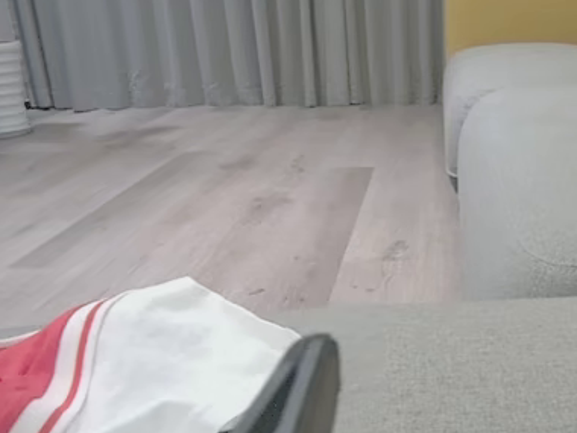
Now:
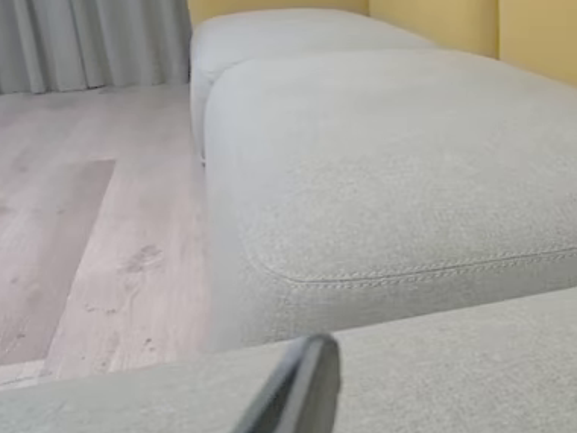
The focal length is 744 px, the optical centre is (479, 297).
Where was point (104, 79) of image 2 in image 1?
[364, 97]
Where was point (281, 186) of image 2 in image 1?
[539, 193]
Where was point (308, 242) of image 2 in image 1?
[562, 236]
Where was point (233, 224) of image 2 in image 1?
[499, 219]
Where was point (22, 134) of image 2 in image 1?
[298, 139]
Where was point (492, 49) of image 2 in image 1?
out of view
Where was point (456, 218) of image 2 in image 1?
out of view
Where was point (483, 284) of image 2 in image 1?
out of view
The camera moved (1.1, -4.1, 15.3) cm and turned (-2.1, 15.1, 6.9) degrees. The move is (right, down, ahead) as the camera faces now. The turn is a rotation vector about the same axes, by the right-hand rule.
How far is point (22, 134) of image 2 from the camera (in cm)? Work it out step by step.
Same point in image 1: (298, 139)
Lens distortion: too large to triangulate
Depth by eye ~ 241.3 cm
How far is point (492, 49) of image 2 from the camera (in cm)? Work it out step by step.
Same point in image 1: out of view, so can't triangulate
Depth by eye ~ 161.5 cm
